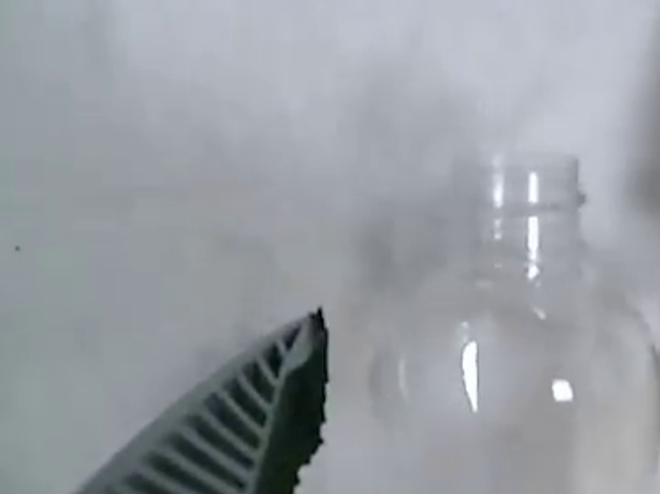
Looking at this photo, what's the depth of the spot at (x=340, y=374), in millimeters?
145 millimeters
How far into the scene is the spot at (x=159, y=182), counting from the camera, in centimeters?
14.5 centimeters
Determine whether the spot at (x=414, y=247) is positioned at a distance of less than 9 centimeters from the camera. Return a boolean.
False
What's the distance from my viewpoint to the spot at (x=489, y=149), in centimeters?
13.3 centimeters
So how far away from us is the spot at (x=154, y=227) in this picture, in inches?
5.8 inches
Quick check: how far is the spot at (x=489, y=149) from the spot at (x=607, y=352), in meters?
0.038 meters
